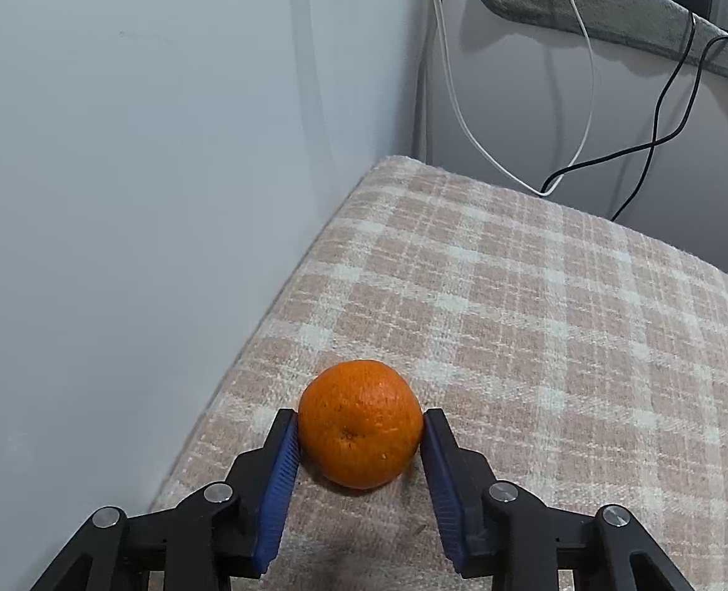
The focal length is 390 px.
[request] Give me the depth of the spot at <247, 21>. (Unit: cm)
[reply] 9.1 cm
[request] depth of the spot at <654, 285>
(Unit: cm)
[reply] 18.2 cm
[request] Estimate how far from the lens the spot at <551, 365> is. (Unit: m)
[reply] 0.143 m
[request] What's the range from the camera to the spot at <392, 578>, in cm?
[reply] 8.8 cm
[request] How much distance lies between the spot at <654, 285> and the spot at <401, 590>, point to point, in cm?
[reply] 21.0 cm
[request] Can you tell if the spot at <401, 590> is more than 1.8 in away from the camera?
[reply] yes
